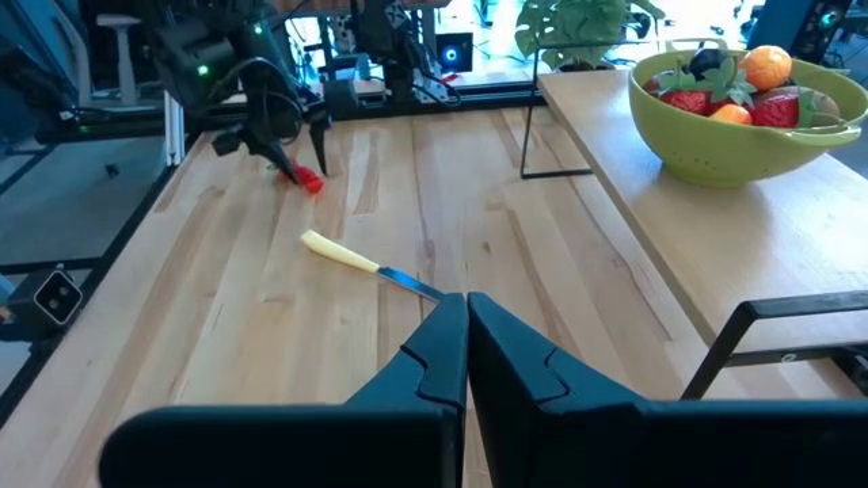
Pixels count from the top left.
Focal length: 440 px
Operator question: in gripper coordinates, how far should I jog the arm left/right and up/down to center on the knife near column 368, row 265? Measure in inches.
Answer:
3.2 in to the left; 5.5 in down.
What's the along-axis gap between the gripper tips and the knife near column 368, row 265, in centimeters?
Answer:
~35.5 cm.
